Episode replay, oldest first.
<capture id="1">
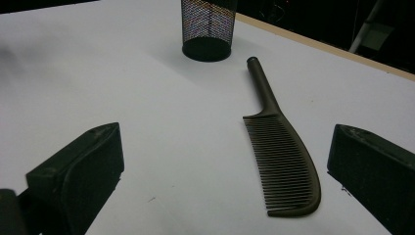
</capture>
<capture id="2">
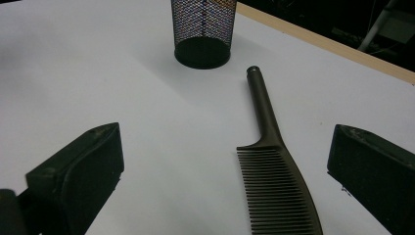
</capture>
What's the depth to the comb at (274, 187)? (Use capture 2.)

approx. 16.8 cm

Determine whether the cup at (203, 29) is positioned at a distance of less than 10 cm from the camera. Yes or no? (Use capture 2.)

no

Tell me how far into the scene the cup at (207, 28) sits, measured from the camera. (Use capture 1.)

approx. 29.8 cm

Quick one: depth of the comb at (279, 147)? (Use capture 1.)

approx. 20.1 cm

